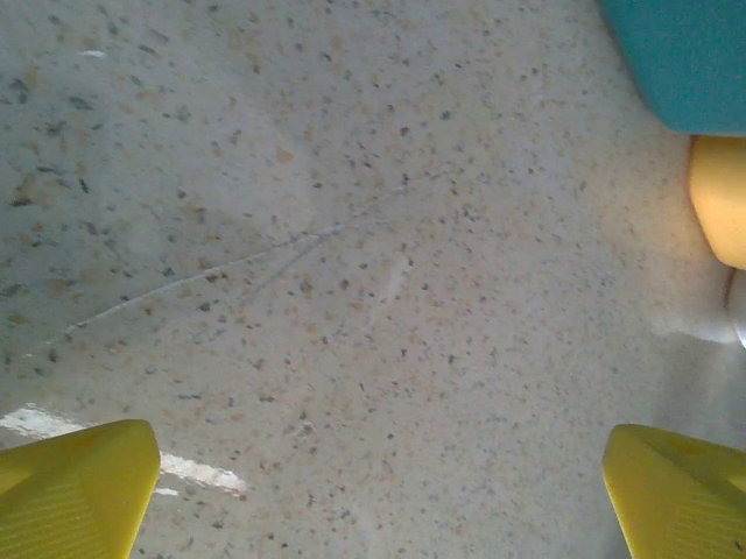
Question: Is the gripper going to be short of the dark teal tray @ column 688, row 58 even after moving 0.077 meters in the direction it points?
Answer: Yep.

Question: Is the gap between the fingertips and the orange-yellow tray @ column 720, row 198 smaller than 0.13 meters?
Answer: Nope.

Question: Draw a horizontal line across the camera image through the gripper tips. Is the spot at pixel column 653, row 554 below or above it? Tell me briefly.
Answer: The spot at pixel column 653, row 554 appears below the gripper tips in the camera image.

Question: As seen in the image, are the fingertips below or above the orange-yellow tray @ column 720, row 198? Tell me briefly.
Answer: In the image, the fingertips are below the orange-yellow tray @ column 720, row 198.

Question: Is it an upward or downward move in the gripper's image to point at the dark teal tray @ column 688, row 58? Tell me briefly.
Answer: Up.

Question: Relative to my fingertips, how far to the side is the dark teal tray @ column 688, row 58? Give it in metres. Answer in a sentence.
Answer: It comes to 0.118 meters to the right.

